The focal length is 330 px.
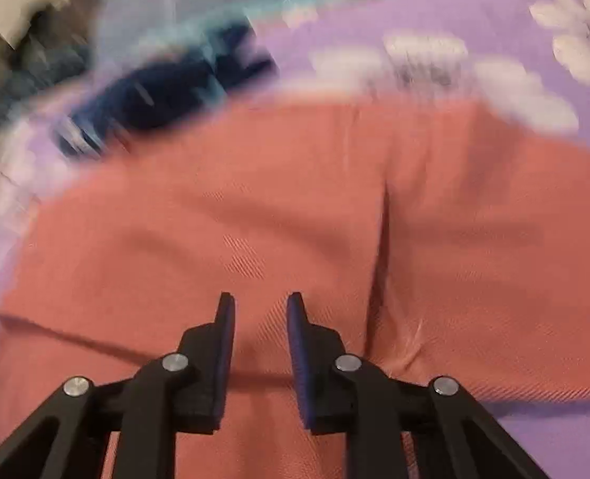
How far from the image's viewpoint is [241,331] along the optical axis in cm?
14.8

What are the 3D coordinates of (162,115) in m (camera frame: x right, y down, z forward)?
(-0.122, -0.116, 0.269)

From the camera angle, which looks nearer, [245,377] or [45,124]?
[245,377]

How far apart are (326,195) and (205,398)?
12.1cm

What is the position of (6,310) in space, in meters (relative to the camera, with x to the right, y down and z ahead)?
(-0.286, 0.080, 0.223)

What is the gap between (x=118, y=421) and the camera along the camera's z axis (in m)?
0.062

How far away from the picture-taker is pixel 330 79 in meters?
0.239

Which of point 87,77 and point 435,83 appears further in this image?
point 87,77

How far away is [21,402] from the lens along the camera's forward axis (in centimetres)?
16.6

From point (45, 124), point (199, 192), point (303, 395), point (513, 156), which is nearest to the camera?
point (303, 395)

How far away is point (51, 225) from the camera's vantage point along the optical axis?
270mm

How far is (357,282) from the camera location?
0.138 meters

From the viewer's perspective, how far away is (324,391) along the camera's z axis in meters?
0.077

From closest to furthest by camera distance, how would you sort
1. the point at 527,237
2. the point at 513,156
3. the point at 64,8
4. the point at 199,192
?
1. the point at 527,237
2. the point at 513,156
3. the point at 199,192
4. the point at 64,8

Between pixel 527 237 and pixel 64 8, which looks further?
pixel 64 8

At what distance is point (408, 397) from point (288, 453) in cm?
6.4

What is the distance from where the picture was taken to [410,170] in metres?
0.151

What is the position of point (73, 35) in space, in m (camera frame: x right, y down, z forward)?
(-0.798, -0.752, 0.801)

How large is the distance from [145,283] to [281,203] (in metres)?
0.100

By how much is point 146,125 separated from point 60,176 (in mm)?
269

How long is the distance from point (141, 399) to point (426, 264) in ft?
0.374

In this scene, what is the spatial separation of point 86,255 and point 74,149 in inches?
11.34

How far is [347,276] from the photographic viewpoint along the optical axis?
141 mm
